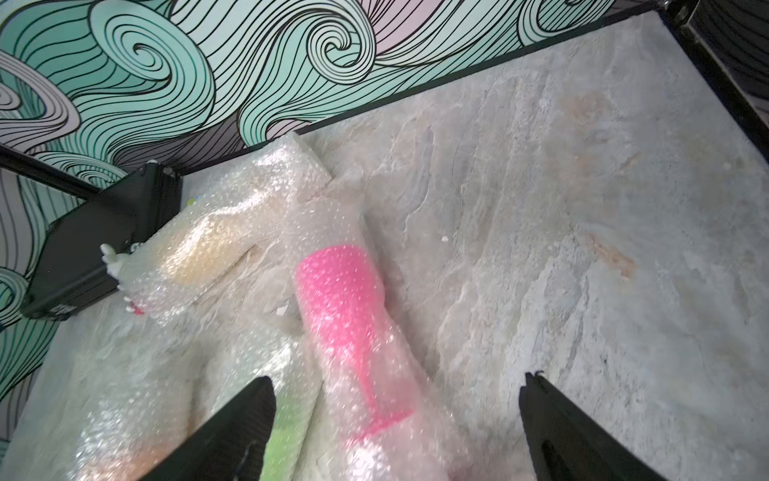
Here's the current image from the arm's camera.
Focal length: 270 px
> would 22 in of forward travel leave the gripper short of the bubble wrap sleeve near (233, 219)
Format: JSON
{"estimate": false}
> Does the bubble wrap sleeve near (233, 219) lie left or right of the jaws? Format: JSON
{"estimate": "left"}
